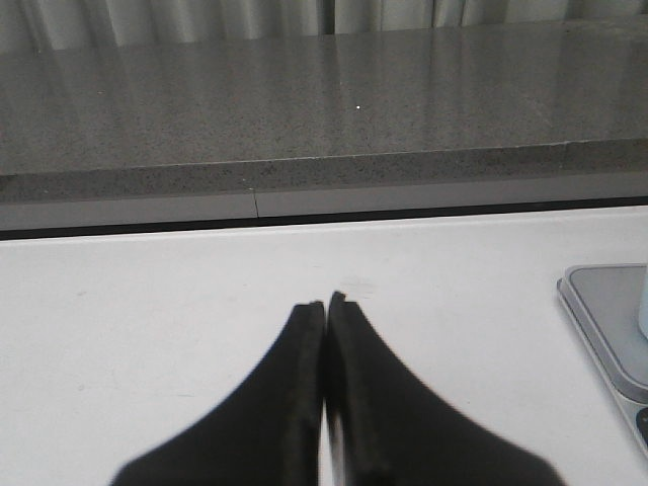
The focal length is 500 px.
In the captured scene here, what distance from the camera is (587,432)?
375 millimetres

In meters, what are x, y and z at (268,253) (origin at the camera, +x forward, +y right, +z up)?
(0.590, -0.067, -0.039)

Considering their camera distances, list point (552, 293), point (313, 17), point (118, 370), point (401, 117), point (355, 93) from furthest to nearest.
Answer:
point (313, 17)
point (355, 93)
point (401, 117)
point (552, 293)
point (118, 370)

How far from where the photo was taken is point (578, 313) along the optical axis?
1.442ft

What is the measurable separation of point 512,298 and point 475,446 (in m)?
0.47

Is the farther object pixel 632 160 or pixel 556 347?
pixel 632 160

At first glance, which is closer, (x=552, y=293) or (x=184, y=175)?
(x=552, y=293)

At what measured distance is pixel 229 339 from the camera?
1.566 ft

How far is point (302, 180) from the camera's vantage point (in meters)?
0.60

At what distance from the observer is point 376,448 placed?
6.4 centimetres

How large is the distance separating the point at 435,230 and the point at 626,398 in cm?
27.8

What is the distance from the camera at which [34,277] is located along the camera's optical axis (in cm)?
57.5

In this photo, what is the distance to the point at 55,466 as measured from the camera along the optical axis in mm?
377

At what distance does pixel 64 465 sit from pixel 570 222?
574mm

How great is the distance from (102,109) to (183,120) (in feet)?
0.50

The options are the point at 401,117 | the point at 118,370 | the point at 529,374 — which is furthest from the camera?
the point at 401,117

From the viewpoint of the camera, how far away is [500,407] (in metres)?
0.40

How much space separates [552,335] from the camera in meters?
0.46

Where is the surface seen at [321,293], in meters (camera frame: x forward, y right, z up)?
(0.525, -0.004, -0.077)

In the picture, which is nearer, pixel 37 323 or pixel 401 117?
pixel 37 323

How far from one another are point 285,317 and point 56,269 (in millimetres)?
291

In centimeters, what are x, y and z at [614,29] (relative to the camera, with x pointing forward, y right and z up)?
(99.4, 57.4, 37.9)

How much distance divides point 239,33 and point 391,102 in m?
0.57
